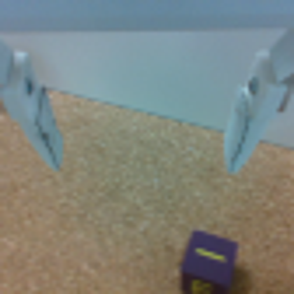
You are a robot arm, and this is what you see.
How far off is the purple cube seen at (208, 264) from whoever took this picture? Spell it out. Two hundred fifty-seven millimetres
